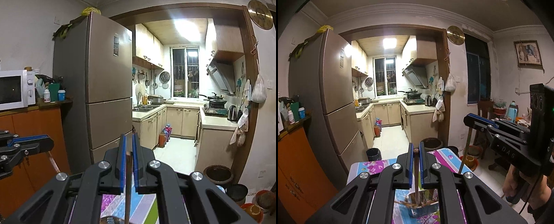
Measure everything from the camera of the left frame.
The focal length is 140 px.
- What's the depth to the fridge seen at (104, 83) (metres)? Leave out the unit.
= 0.99
- I'd like to know the distance between the fridge seen at (104, 83) and the desk seen at (146, 207). I need it in metres. Leave out the unit.
= 0.86
- Let me know the depth of the desk seen at (146, 207). I need it in metres. Leave out the unit.
= 0.48
